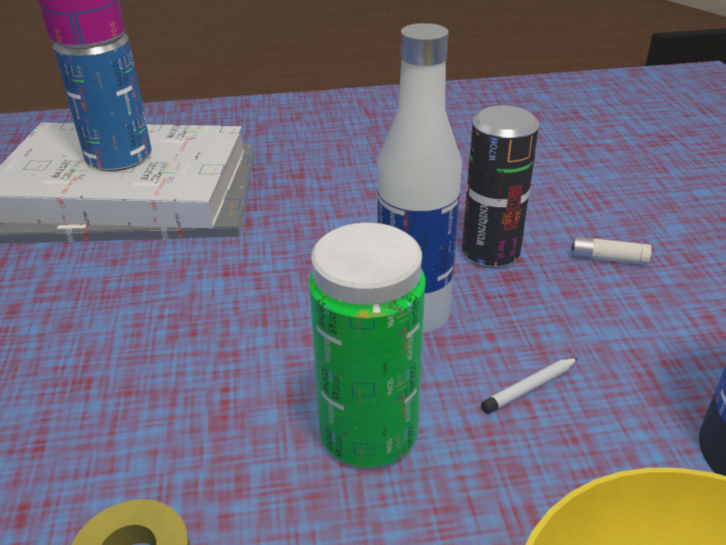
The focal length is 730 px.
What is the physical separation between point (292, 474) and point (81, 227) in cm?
35.3

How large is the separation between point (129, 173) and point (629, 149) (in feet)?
1.774

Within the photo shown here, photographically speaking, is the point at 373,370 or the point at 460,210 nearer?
the point at 373,370

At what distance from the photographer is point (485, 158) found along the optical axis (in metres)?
0.582

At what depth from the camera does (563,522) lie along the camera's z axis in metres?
0.379

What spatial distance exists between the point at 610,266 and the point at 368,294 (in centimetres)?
33.9

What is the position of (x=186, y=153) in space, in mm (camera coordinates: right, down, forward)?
(-180, -122, 740)

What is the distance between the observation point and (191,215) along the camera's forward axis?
2.215 feet

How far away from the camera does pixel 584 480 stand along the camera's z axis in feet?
1.528

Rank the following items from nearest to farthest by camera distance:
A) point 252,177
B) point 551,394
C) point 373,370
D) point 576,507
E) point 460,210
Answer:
1. point 576,507
2. point 373,370
3. point 551,394
4. point 460,210
5. point 252,177

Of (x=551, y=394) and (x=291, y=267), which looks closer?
(x=551, y=394)

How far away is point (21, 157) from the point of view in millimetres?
737

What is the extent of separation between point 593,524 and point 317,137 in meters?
0.574

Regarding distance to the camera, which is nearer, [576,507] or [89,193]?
[576,507]

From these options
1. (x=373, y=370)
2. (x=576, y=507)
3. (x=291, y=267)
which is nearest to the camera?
(x=576, y=507)

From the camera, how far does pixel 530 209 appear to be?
721 mm

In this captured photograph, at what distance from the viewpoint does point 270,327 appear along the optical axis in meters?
0.587

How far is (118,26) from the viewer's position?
2.125 feet

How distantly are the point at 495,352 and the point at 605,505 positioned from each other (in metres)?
0.181

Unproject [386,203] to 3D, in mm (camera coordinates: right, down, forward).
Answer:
(17, -50, 520)

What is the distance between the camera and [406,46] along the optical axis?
1.508 feet

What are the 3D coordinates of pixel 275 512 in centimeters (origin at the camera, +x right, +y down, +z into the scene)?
(-5.4, 14.9, 45.0)

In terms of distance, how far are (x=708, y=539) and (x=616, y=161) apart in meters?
0.490
